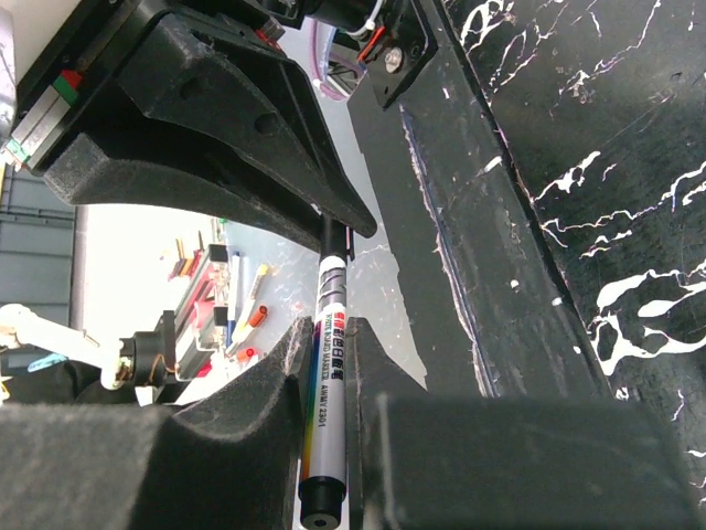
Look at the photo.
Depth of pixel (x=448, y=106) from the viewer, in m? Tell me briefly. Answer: The camera is separated from pixel (x=448, y=106) by 0.34 metres.
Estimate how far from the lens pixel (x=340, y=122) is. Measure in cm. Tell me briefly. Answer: Pixel (x=340, y=122) is at a depth of 47 centimetres.
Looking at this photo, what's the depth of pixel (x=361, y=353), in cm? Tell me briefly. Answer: Along the camera's viewing axis, pixel (x=361, y=353) is 11 centimetres out.
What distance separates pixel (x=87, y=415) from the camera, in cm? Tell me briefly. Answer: Pixel (x=87, y=415) has a depth from the camera of 3 centimetres.
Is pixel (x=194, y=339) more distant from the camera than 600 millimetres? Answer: Yes
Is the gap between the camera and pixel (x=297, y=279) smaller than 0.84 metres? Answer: Yes
